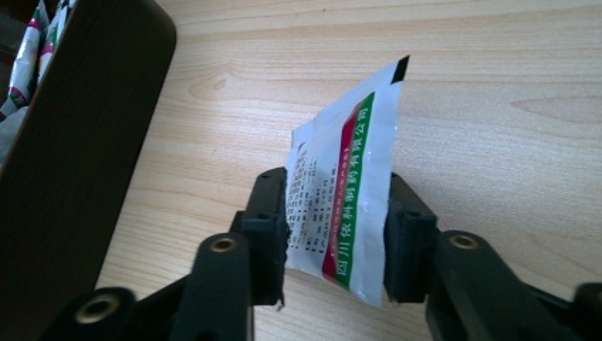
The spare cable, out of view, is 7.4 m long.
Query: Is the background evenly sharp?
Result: No, it's somewhat soft
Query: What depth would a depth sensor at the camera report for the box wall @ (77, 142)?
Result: 160 mm
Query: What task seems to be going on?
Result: A gripper is picking up or moving a small printed packet.
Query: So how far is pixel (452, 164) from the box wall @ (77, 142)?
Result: 185 mm
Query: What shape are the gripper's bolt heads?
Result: Round
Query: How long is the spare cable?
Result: 7.4 m
